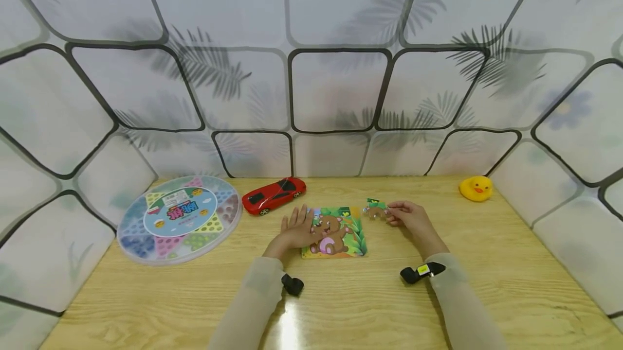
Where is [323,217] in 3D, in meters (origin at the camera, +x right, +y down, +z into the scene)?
(0.031, 0.119, 0.581)

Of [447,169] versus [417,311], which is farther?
[447,169]

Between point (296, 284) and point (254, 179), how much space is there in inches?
13.43

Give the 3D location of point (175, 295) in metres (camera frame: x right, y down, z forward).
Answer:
(-0.257, 0.254, 0.443)

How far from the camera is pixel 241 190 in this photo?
0.647m

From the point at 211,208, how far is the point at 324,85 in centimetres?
41.5

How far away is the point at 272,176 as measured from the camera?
67.8 centimetres

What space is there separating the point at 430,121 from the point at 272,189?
1.403 ft

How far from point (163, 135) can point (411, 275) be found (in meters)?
0.634

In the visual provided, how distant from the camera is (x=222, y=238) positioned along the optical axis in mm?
529

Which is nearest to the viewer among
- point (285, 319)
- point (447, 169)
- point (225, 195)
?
point (285, 319)

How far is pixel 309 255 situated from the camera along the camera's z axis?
507mm

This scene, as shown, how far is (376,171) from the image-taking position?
0.677 m

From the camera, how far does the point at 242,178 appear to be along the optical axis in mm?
681

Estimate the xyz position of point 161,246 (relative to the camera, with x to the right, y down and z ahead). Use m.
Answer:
(-0.319, 0.172, 0.501)

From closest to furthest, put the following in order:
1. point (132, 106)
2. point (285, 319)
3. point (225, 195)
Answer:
point (285, 319) < point (132, 106) < point (225, 195)

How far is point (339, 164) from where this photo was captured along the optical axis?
2.109 feet

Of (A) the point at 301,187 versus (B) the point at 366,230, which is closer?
(B) the point at 366,230

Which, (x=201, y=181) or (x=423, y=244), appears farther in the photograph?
(x=201, y=181)

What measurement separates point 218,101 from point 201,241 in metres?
0.338

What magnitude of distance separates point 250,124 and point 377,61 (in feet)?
0.987

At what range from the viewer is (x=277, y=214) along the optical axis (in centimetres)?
58.8

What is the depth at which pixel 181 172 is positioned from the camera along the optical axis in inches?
25.81
